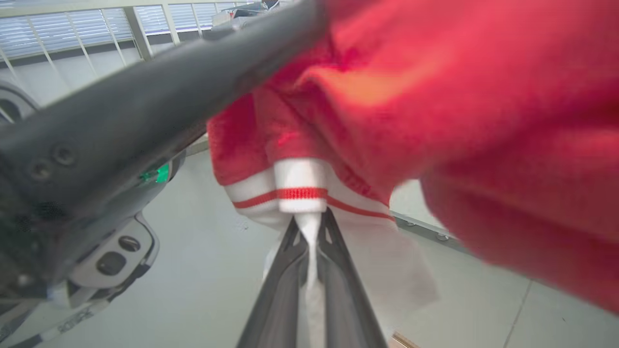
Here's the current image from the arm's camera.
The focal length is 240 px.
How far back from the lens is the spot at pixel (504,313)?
approx. 554 millimetres
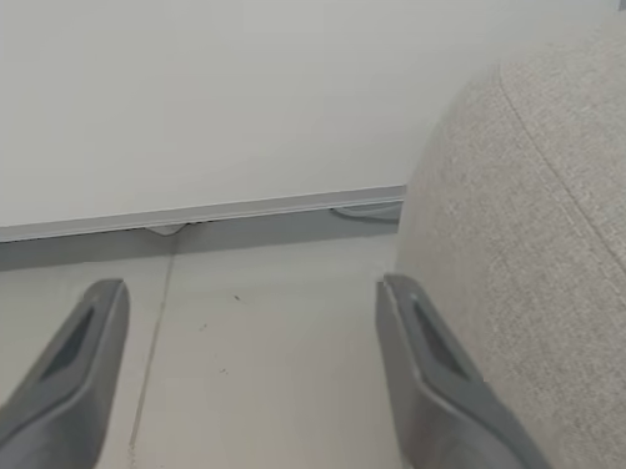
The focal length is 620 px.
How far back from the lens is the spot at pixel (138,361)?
approx. 609 millimetres
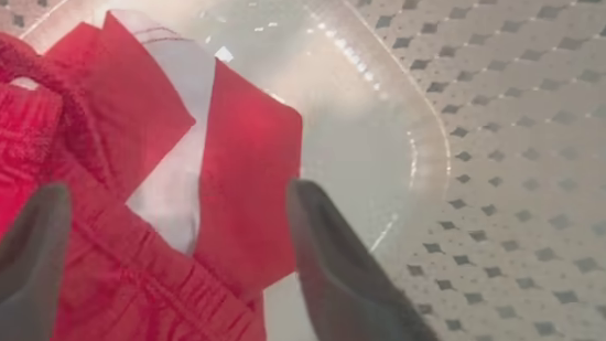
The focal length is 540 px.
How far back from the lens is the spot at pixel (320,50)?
approx. 224 millimetres
